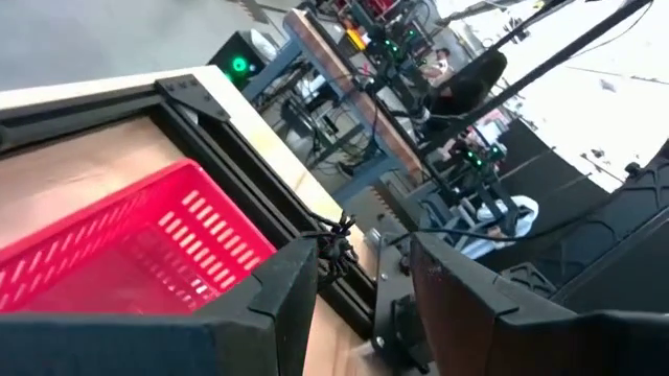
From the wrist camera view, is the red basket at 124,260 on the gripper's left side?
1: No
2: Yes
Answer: 2
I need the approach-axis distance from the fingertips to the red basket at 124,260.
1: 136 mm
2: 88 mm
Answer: 2
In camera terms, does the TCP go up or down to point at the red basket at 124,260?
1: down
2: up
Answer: 1
